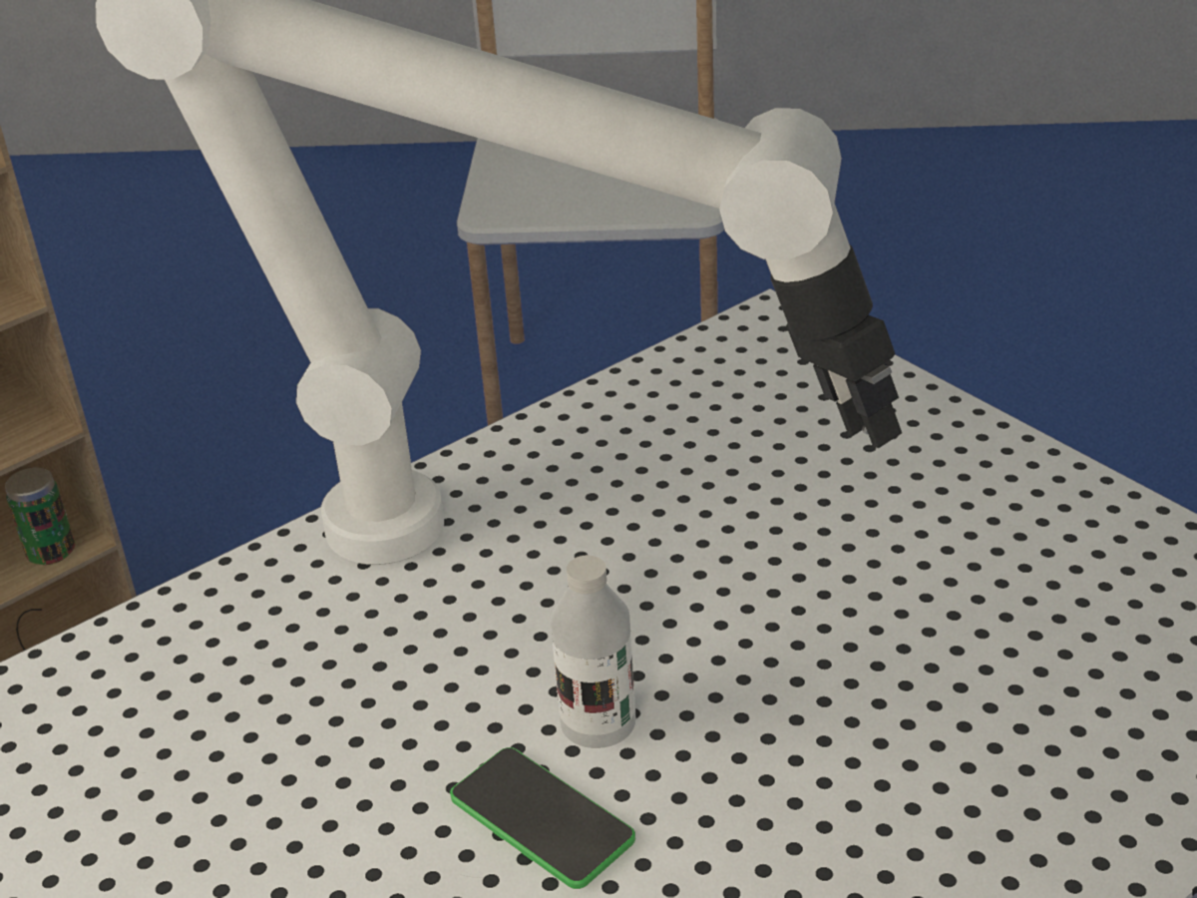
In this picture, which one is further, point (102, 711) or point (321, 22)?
point (102, 711)

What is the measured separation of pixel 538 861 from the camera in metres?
1.222

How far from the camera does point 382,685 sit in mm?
1391

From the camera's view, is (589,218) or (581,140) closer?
(581,140)

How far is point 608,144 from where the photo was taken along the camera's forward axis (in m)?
1.260

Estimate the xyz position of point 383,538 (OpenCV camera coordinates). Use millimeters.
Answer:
(-196, 81, 1501)

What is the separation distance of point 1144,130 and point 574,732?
9.879 ft

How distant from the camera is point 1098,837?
47.96 inches

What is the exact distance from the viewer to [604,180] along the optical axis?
2.783 meters

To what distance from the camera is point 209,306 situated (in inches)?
134.98

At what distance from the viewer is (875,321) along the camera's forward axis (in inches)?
51.74

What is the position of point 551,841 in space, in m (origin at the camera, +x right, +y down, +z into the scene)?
(-0.035, 0.294, 1.233)

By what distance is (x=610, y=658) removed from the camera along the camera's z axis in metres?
1.267

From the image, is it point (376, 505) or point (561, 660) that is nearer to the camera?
point (561, 660)

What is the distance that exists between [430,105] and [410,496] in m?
0.407

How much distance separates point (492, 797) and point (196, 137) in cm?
57.4

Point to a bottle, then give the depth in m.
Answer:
[593,658], 1.262 m

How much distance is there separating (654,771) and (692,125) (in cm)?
50.3
